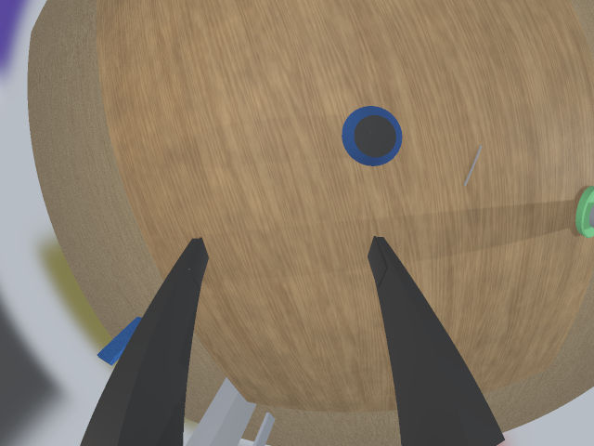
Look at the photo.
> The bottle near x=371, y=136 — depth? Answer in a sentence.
The distance between the lens and the bottle near x=371, y=136 is 15.1 cm.
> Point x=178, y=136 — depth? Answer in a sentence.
The distance between the lens and point x=178, y=136 is 33.4 cm.
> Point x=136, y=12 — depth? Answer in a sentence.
The distance between the lens and point x=136, y=12 is 26.0 cm.
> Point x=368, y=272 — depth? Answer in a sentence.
The distance between the lens and point x=368, y=272 is 33.5 cm.
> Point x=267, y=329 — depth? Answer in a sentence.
The distance between the lens and point x=267, y=329 is 43.5 cm.
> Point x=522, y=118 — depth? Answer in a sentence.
The distance between the lens and point x=522, y=118 is 19.3 cm.
